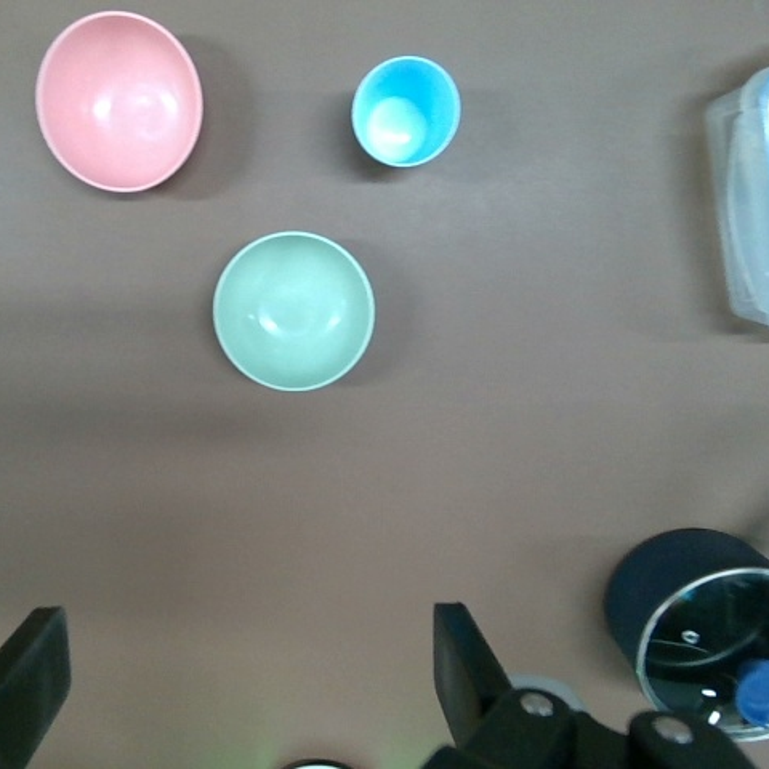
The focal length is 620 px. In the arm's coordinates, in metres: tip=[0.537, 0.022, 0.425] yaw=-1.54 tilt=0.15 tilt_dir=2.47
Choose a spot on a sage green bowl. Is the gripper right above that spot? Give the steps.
Sage green bowl: at (293, 311)
Going straight down, the gripper lands at: (320, 349)
Offset right in the image ≈ -0.025 m
Offset up in the image ≈ 0.033 m
Image right, in the arm's axes = (cos(yaw), sin(yaw)) = (cos(-1.54), sin(-1.54)) = (0.031, -1.000)
Image up, in the arm's axes = (-sin(yaw), cos(yaw)) = (1.000, 0.031)
Move = offset right × image right + offset up × image up = -0.025 × (0.031, -1.000) + 0.033 × (1.000, 0.031) = (0.032, 0.026) m
Target = tip + move = (0.537, 0.022) + (0.032, 0.026) = (0.569, 0.048) m
Length of the move = √(0.032² + 0.026²) = 0.041 m
Lined up (within 0.02 m)? 0.041 ≥ 0.02, so no
